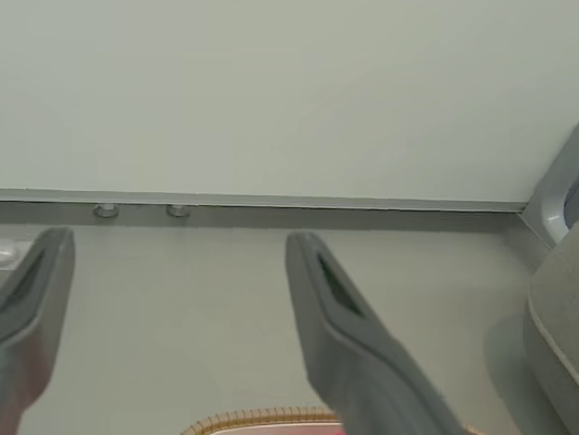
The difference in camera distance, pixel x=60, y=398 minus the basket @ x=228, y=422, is 5 in.
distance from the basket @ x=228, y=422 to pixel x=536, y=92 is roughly 24 in
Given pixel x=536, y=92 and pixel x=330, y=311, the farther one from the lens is pixel x=536, y=92.
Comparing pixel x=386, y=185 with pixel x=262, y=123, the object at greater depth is pixel x=386, y=185.
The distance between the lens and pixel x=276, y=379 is 25 in.
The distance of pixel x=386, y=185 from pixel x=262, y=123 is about 9 in.
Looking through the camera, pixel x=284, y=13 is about 24 in away.
